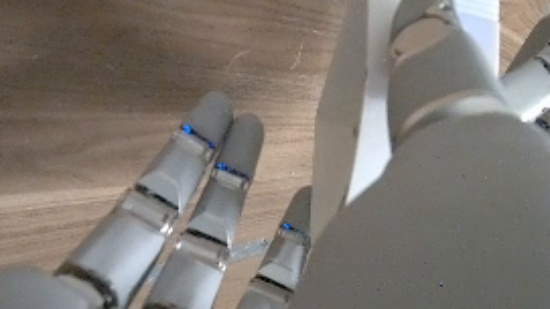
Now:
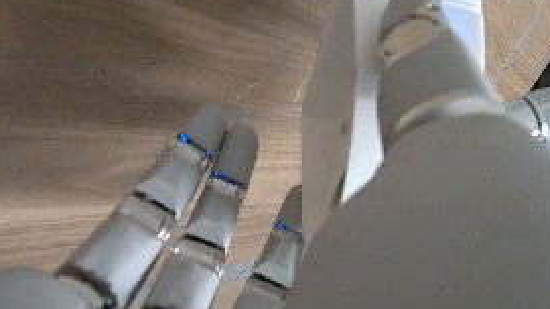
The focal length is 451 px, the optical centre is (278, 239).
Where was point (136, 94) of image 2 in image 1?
[109, 69]
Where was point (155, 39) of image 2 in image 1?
[122, 8]
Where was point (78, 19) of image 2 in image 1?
out of view
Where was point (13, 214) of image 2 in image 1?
out of view
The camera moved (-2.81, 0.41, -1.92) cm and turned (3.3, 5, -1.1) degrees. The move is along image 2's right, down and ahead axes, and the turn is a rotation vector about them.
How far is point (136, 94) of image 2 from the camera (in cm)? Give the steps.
In image 1: (109, 69)
Lens distortion: small, but non-square pixels can throw off triangulation
Depth by eye ≈ 24.8 cm
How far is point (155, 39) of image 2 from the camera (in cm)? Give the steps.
In image 1: (122, 8)
Lens distortion: small, but non-square pixels can throw off triangulation
Depth by eye ≈ 23.5 cm
